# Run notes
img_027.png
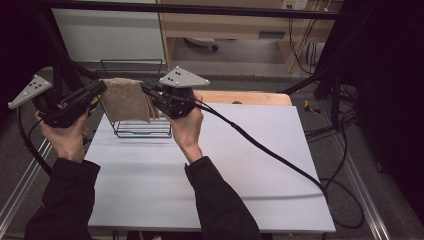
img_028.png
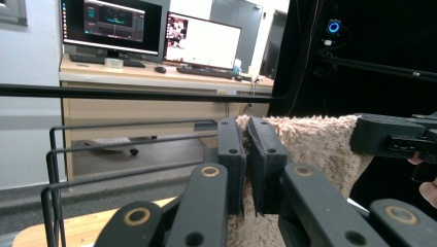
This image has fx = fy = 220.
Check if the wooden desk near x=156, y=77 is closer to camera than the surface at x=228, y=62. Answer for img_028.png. yes
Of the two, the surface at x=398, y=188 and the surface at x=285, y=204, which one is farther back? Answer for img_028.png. the surface at x=398, y=188
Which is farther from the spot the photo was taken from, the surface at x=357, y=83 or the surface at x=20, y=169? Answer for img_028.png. the surface at x=357, y=83
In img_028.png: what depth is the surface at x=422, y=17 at about 108.5 cm
